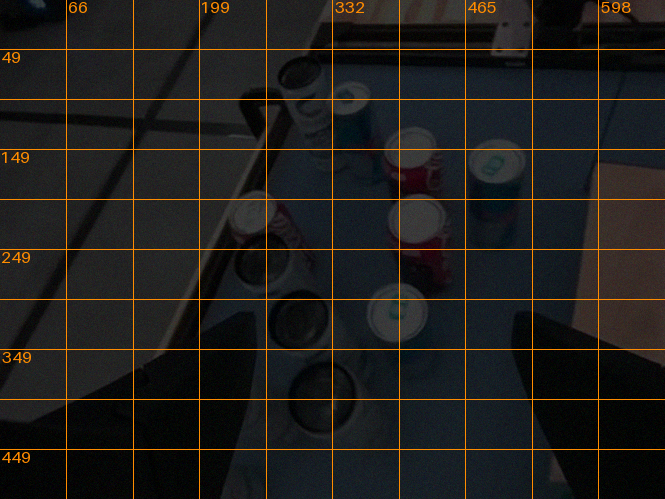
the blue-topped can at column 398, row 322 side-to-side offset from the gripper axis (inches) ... right 1.4
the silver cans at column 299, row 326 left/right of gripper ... left
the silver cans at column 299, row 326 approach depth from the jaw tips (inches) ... 9.0
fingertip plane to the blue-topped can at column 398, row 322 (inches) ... 9.1
